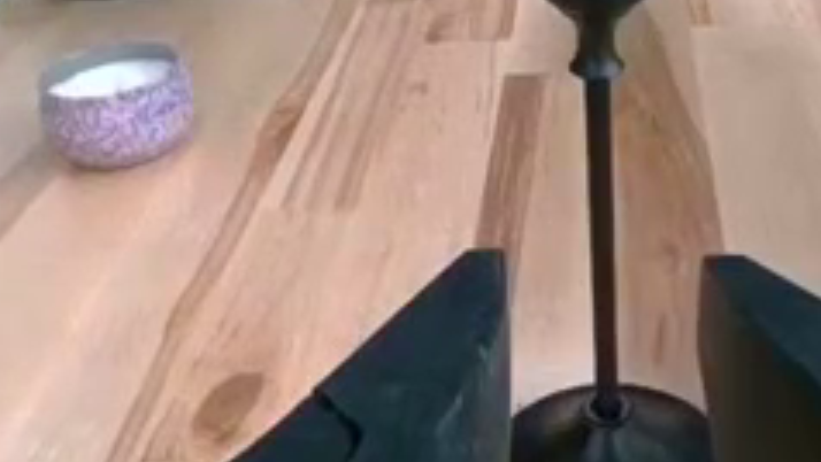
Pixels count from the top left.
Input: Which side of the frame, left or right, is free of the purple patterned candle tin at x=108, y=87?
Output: Right.
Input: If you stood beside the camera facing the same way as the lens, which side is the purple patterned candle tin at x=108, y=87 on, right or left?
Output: Left.
